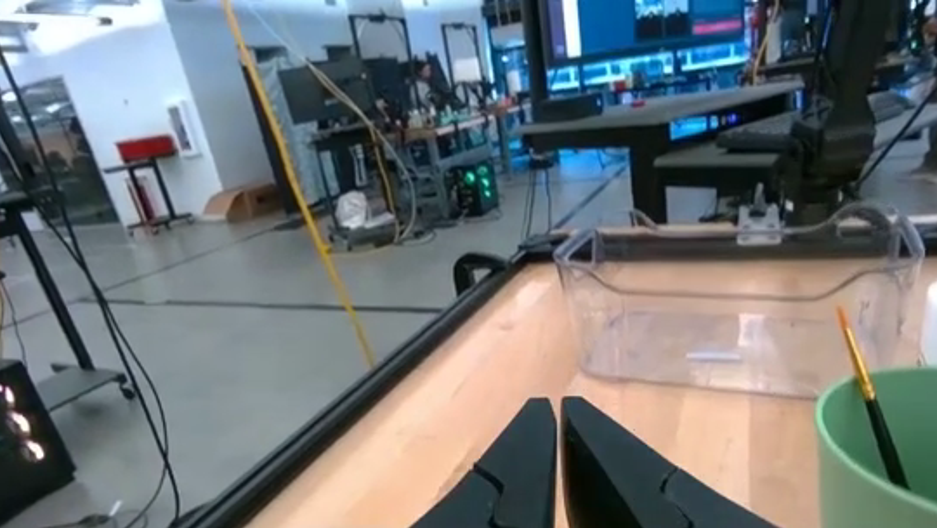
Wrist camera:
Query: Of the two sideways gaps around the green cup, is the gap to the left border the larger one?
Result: yes
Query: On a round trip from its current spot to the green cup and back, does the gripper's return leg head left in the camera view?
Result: yes
